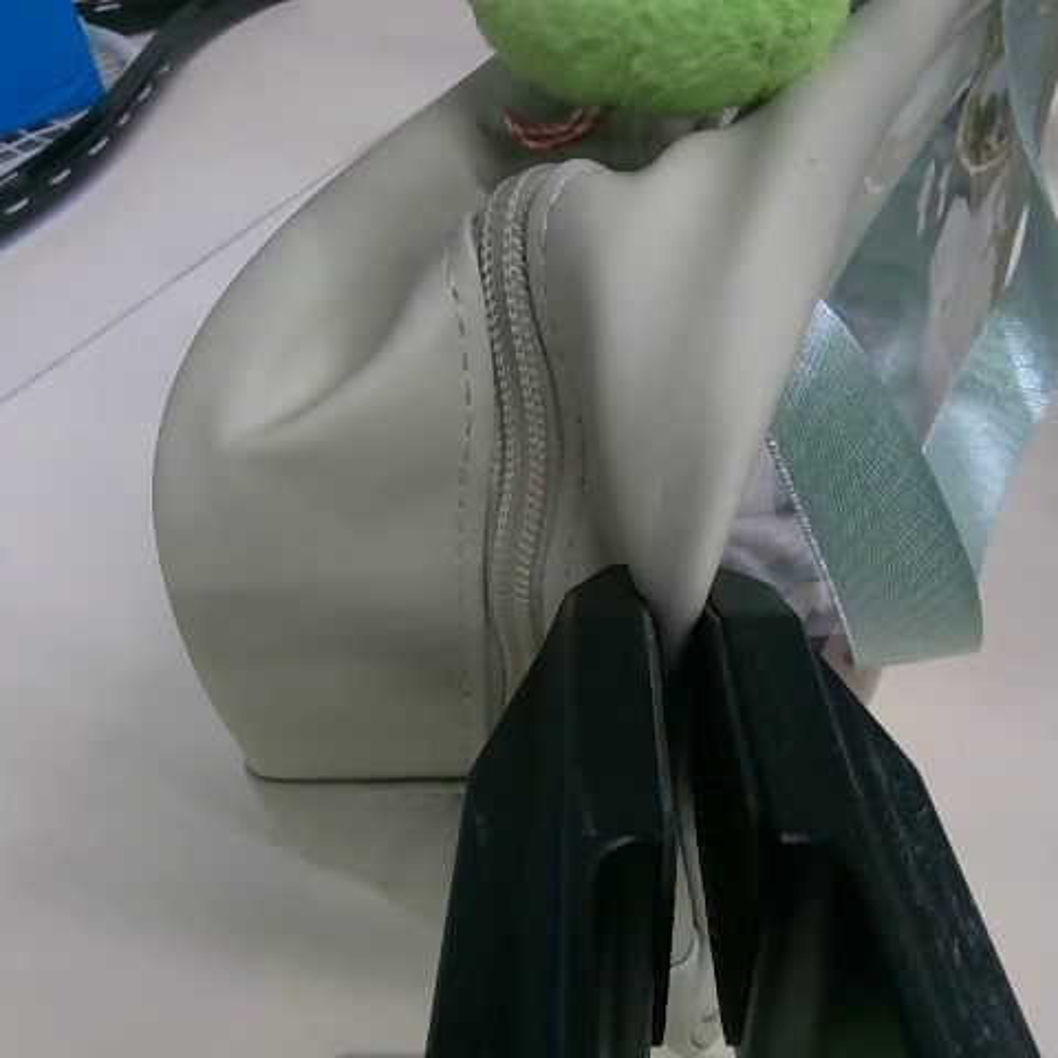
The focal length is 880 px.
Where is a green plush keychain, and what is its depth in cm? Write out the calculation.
Location: (653, 56)
Edge pixels: (503, 58), (823, 58)
Apparent span = 823 - 503 = 320 px
True span: about 4.0 cm
Depth = focal length * true span / apparent span = 880 * 4.0 / 320 = 11.0 cm
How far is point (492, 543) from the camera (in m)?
0.106
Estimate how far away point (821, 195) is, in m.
0.101
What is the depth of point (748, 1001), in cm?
6.7
